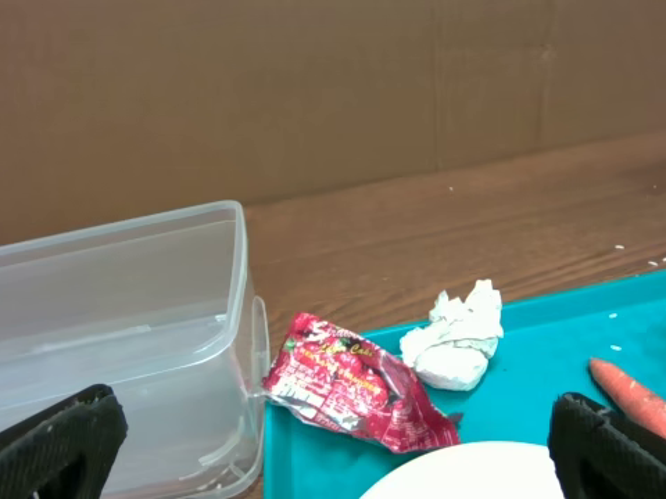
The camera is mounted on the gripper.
Q1. Going by depth from the camera, is the point at (403, 282) the nearer one relative to the point at (389, 365)? Reply YES or NO.
A1. NO.

Q2. What distance is the point at (383, 419) from the camera at in metres? Digits only.
A2. 0.265

Q3. What's the distance from my viewpoint to the point at (32, 106) in metres? Digits only.
A3. 0.547

Q4. Based on this photo, what's the distance between the point at (32, 106) and the point at (403, 282) in metres? Digits only.
A4. 0.494

Q5. Which object has the greater depth, the point at (403, 273) or the point at (289, 222)?
A5. point at (289, 222)

Q6. What's the depth to the point at (493, 325) in metres? Digits only.
A6. 0.294

